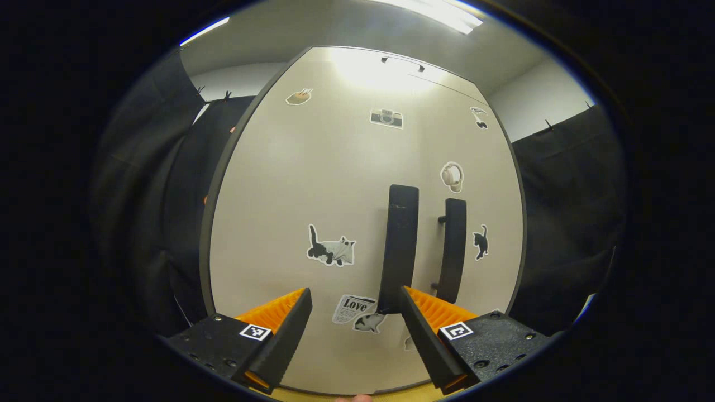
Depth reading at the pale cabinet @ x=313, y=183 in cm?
about 22.0 centimeters
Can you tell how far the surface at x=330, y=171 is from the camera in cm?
about 22.8 centimeters
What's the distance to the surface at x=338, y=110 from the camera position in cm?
about 26.2 centimeters
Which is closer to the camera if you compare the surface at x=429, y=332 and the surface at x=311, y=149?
the surface at x=429, y=332
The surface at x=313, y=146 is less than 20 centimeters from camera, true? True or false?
false
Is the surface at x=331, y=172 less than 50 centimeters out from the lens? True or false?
true
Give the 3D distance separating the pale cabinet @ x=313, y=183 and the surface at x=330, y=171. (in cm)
about 3.0 centimeters
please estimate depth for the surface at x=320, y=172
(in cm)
about 22.6 centimeters
